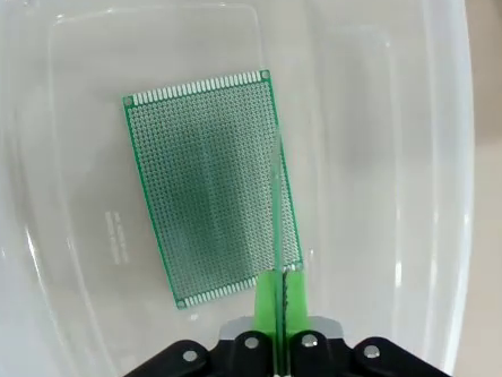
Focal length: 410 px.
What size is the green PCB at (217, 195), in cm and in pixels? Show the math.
True size ≈ 12.1 cm
Edges: (195, 81), (237, 291)
Apparent size = √((237 − 195)² + (291 − 81)²) = 214 px
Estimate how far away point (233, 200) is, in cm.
22.1
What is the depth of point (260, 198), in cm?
22.7
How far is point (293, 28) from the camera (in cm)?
21.9
